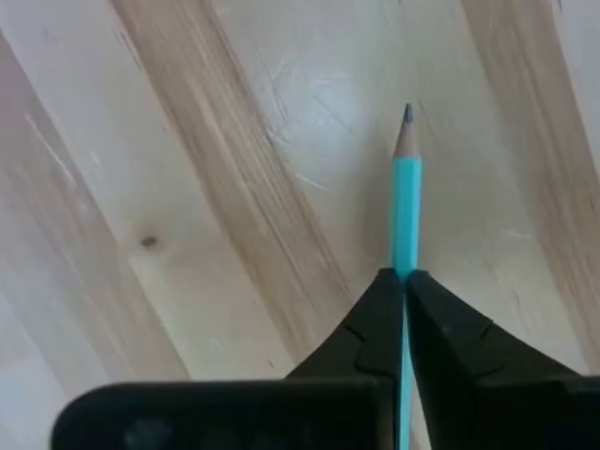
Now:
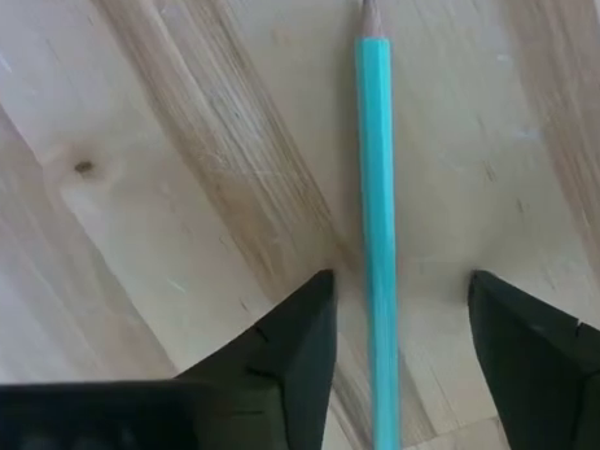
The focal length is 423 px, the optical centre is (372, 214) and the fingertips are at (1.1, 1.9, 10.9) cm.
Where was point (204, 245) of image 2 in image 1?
[240, 309]
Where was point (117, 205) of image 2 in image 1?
[172, 272]
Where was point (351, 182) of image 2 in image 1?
[367, 264]
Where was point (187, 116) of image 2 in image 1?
[234, 205]
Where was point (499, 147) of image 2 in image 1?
[499, 244]
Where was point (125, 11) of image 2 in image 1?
[191, 122]
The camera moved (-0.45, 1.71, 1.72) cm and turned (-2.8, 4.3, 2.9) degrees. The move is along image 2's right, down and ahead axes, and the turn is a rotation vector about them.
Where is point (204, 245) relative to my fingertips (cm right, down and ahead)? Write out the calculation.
Same point in image 1: (240, 309)
Lens distortion: small
Corrected for the turn = (240, 309) rotated by (2.8, -4.3, -2.9) degrees = (210, 297)
Shift in y = 297 − 245 = 52 px
Pixels from centre = 297 − 214 = 83 px
Depth = (focal length × move down − pixels from centre × move ahead) ÷ shift = (423 × 1.71 − 83 × 1.72) ÷ 52 = (723.33 − 142.76) ÷ 52 = 580.57 ÷ 52 = 11.2 cm
Right of the camera = (x − centre x) × depth ÷ focal length = (204 − 372) × 11.2 ÷ 423 = -4.4 cm
Down from the camera = (y − centre y) × depth ÷ focal length = (245 − 214) × 11.2 ÷ 423 = 0.8 cm
Offset = (right, down, depth) − fingertips = (-4.4, 0.8, 11.2) − (1.1, 1.9, 10.9) = (-5.5, -1.1, 0.3) cm
Is that point where the fingertips would close? no
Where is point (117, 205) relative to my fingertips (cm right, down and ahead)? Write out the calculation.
Same point in image 1: (172, 272)
Lens distortion: small
Corrected for the turn = (172, 272) rotated by (2.8, -4.3, -2.9) degrees = (136, 264)
Shift in y = 264 − 205 = 59 px
Pixels from centre = 264 − 214 = 50 px
Depth = (focal length × move down − pixels from centre × move ahead) ÷ shift = (423 × 1.71 − 50 × 1.72) ÷ 59 = (723.33 − 86) ÷ 59 = 637.33 ÷ 59 = 10.8 cm
Right of the camera = (x − centre x) × depth ÷ focal length = (117 − 372) × 10.8 ÷ 423 = -6.5 cm
Down from the camera = (y − centre y) × depth ÷ focal length = (205 − 214) × 10.8 ÷ 423 = -0.2 cm
Offset = (right, down, depth) − fingertips = (-6.5, -0.2, 10.8) − (1.1, 1.9, 10.9) = (-7.6, -2.1, -0.1) cm
Is that point where the fingertips would close? no
